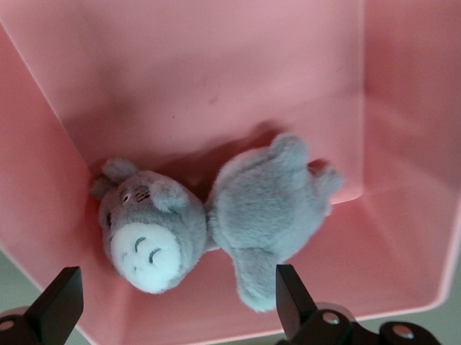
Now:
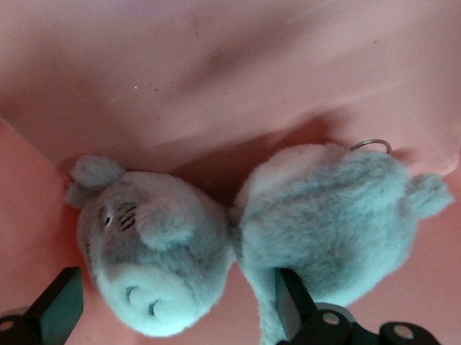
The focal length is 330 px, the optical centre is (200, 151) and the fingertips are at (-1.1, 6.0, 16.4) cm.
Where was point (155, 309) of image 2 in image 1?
[154, 257]
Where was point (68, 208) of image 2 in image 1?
[91, 198]
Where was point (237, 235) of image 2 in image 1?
[212, 212]
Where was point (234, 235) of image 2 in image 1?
[210, 215]
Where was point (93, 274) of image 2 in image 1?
[109, 237]
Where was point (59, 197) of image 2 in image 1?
[86, 190]
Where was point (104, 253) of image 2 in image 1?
[123, 215]
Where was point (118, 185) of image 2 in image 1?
[136, 176]
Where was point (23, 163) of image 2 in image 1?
[70, 159]
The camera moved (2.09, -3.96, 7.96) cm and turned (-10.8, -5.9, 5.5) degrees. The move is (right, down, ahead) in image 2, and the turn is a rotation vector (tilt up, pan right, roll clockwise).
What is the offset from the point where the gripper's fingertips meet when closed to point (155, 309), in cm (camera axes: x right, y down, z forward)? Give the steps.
In image 1: (154, 257)
Lens distortion: small
Without the rotation = (154, 257) rotated by (10.8, 5.9, -5.5) degrees = (196, 193)
Shift in y = 193 - 309 = -116 px
Pixels from centre = 193 - 151 = 42 px
Depth = (focal length * move down - pixels from centre * move ahead) / shift = (330 * (-3.96) - 42 * 7.96) / (-116) = (-1306.8 - 334.32) / (-116) = -1641.12 / (-116) = 14.1 cm
Right of the camera = (x - centre x) * depth / focal length = (155 - 200) * 14.1 / 330 = -1.9 cm
Down from the camera = (y - centre y) * depth / focal length = (309 - 151) * 14.1 / 330 = 6.8 cm
From the fingertips = (right, down, depth) - fingertips = (-1.9, 6.8, 14.1) - (-1.1, 6.0, 16.4) = (-0.8, 0.8, -2.3) cm
Would closing now pinch that exact spot? yes
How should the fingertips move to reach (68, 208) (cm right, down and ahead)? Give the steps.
In image 1: (91, 198)
Lens distortion: small
Without the rotation = (91, 198) rotated by (10.8, 5.9, -5.5) degrees = (130, 143)
Shift in y = 143 - 208 = -65 px
Pixels from centre = 143 - 151 = -8 px
Depth = (focal length * move down - pixels from centre * move ahead) / shift = (330 * (-3.96) - (-8) * 7.96) / (-65) = (-1306.8 - (-63.68)) / (-65) = -1243.12 / (-65) = 19.1 cm
Right of the camera = (x - centre x) * depth / focal length = (68 - 200) * 19.1 / 330 = -7.6 cm
Down from the camera = (y - centre y) * depth / focal length = (208 - 151) * 19.1 / 330 = 3.3 cm
From the fingertips = (right, down, depth) - fingertips = (-7.6, 3.3, 19.1) - (-1.1, 6.0, 16.4) = (-6.5, -2.7, 2.7) cm
Would closing now pinch that exact spot? no
